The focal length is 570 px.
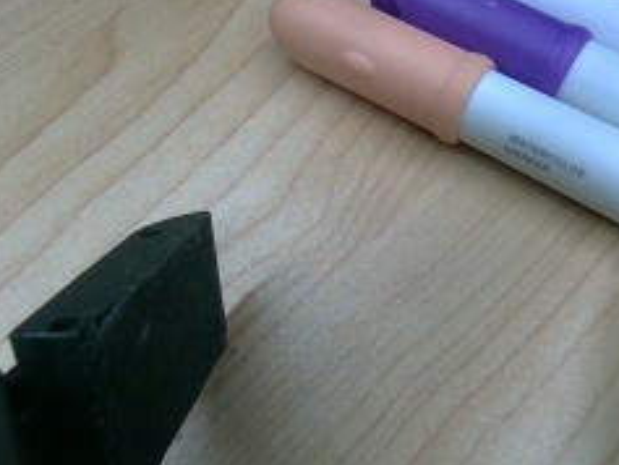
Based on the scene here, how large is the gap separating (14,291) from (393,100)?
0.258ft

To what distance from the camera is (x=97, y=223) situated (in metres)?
0.118

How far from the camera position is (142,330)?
6.7cm

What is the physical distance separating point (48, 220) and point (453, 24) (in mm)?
88

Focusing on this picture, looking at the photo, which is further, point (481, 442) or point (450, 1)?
point (450, 1)

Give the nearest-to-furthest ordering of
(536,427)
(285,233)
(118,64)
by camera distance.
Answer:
(536,427) → (285,233) → (118,64)

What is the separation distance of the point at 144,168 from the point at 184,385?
5.9 cm

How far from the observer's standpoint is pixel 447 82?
103 mm

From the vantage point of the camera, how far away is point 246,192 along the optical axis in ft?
0.383

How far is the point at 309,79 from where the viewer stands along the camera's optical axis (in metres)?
0.128

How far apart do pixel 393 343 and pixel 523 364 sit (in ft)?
0.075

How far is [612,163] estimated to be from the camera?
0.299 ft

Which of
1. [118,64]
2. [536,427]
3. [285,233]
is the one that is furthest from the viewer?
[118,64]

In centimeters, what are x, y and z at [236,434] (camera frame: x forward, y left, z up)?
(9.5, 1.2, -3.3)

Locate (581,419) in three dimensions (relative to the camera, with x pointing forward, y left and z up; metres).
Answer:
(0.087, -0.045, -0.031)

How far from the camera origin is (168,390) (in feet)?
0.238

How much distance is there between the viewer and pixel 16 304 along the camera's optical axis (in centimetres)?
11.2

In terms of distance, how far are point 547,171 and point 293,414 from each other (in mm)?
61

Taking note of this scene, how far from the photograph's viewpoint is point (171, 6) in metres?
0.143

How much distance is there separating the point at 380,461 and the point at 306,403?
1.5cm

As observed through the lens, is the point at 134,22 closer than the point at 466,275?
No

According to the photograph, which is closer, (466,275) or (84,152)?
(466,275)

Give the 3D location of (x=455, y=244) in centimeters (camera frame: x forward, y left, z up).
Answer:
(10.5, -2.8, -0.2)
